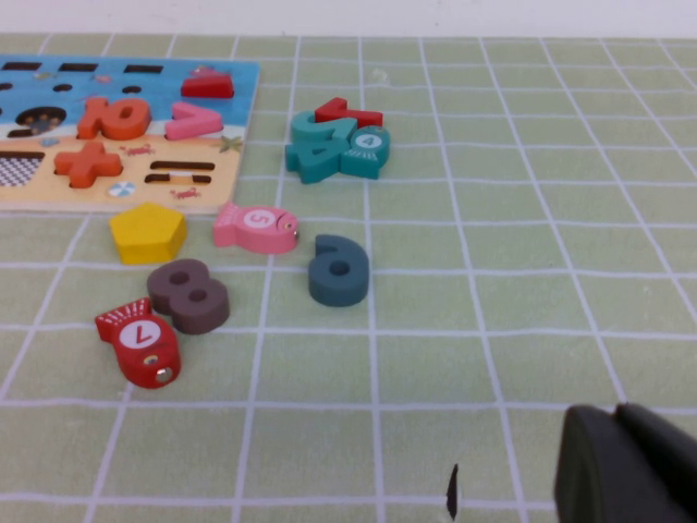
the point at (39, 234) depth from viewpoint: 39.7 centimetres
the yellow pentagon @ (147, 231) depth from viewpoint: 38.0 centimetres
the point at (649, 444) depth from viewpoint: 9.6 centimetres
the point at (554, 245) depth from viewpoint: 41.8 centimetres
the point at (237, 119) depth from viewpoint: 50.4 centimetres
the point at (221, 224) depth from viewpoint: 39.3 centimetres
